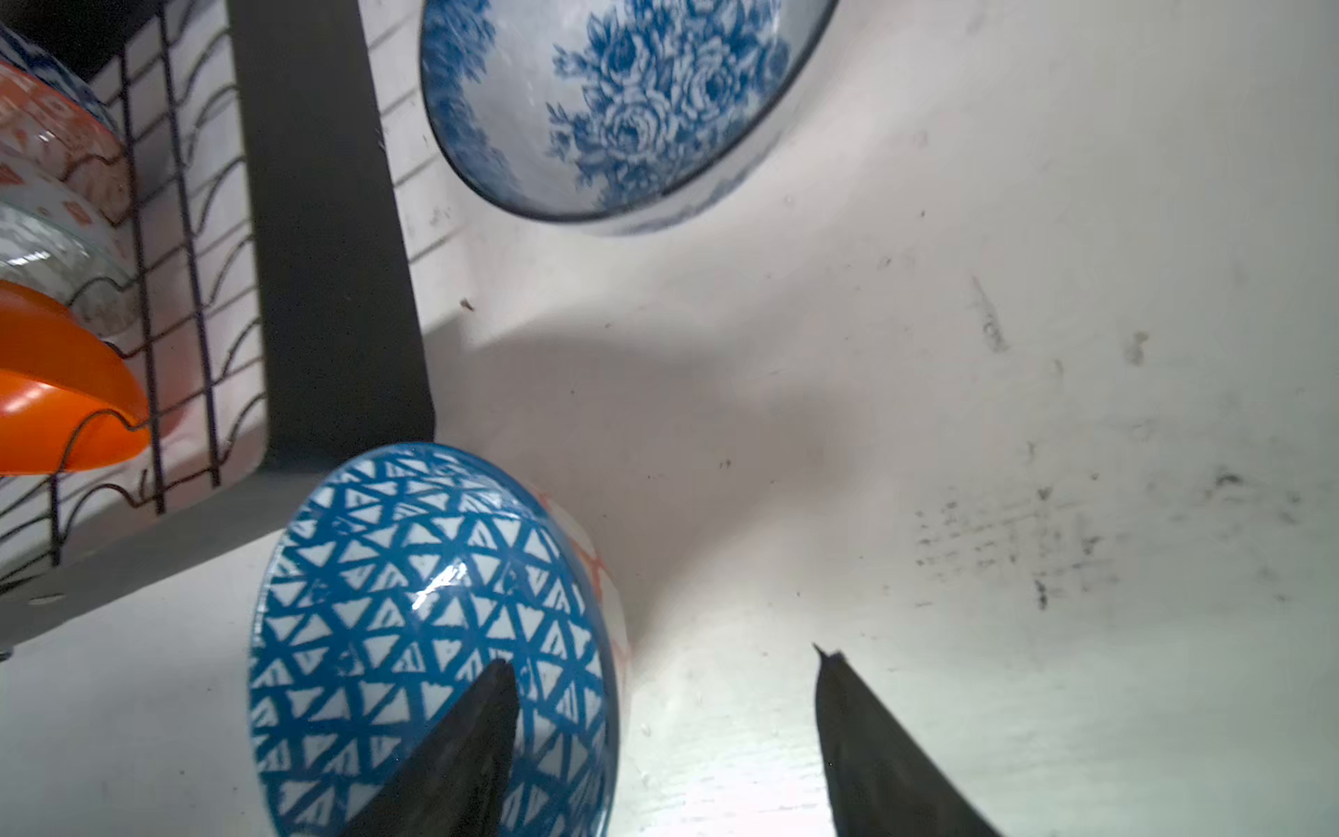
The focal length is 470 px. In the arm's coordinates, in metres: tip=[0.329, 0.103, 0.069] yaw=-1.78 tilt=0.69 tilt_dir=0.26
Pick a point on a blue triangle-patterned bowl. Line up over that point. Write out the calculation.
Blue triangle-patterned bowl: pixel (429, 573)
Spot straight below the gripper: (726, 607)
Offset right in the image ≈ -0.092 m
Offset up in the image ≈ 0.009 m
Image right, in the arm's axes = (cos(yaw), sin(yaw)) = (cos(-1.78), sin(-1.78)) = (-0.208, -0.978)
Image up, in the arm's axes = (-sin(yaw), cos(yaw)) = (0.978, -0.208)
Move = offset right * image right + offset up * image up = -0.092 * (-0.208, -0.978) + 0.009 * (0.978, -0.208) = (0.028, 0.088) m
New position = tip + move = (0.329, 0.103) + (0.028, 0.088) = (0.357, 0.191) m
Distance to move = sqrt(0.028^2 + 0.088^2) = 0.092 m
Lined up before the move (within 0.02 m)? 0.092 >= 0.02, so no
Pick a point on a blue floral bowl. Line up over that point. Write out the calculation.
Blue floral bowl: pixel (607, 114)
Spot straight below the gripper: (726, 607)
Offset right in the image ≈ -0.035 m
Offset up in the image ≈ 0.157 m
Image right, in the arm's axes = (cos(yaw), sin(yaw)) = (cos(-1.78), sin(-1.78)) = (-0.208, -0.978)
Image up, in the arm's axes = (-sin(yaw), cos(yaw)) = (0.978, -0.208)
Move = offset right * image right + offset up * image up = -0.035 * (-0.208, -0.978) + 0.157 * (0.978, -0.208) = (0.161, 0.002) m
New position = tip + move = (0.329, 0.103) + (0.161, 0.002) = (0.490, 0.105) m
Distance to move = sqrt(0.161^2 + 0.002^2) = 0.161 m
Lined up before the move (within 0.02 m)? 0.161 >= 0.02, so no
